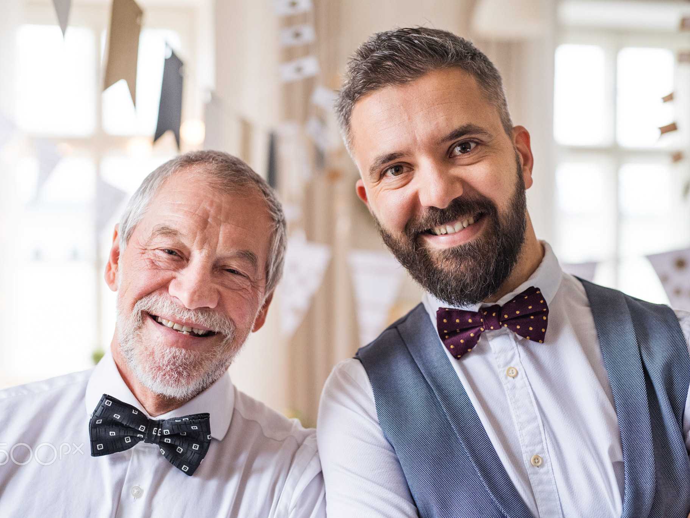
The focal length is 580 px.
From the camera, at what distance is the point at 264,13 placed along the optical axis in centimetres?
405

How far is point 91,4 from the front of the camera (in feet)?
13.8

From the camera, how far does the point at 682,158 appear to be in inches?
152

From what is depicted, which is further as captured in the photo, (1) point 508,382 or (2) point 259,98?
(2) point 259,98

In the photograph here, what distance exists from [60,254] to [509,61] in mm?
3468

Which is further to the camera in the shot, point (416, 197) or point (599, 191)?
point (599, 191)

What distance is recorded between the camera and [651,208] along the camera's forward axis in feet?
14.1

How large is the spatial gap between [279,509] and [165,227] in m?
0.65

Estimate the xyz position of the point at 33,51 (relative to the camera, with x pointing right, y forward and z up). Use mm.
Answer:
(-2165, 4083, 1444)

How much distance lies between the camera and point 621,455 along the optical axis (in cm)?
112

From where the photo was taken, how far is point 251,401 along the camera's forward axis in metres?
1.45

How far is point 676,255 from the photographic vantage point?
261 cm

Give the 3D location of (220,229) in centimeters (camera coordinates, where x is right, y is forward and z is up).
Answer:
(-27, 128, 6)

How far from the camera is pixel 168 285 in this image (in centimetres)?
125

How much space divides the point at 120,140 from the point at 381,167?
3.49m

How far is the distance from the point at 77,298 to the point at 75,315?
5.0 inches

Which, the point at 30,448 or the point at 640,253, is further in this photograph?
the point at 640,253

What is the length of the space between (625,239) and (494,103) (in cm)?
348

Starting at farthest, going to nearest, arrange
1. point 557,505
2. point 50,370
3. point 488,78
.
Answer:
point 50,370, point 488,78, point 557,505

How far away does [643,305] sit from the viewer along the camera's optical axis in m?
1.29

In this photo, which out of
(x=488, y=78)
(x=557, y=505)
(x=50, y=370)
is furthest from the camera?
(x=50, y=370)

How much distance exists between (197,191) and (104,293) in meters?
3.18

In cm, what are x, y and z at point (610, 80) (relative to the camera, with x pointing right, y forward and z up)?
(194, 424, 130)
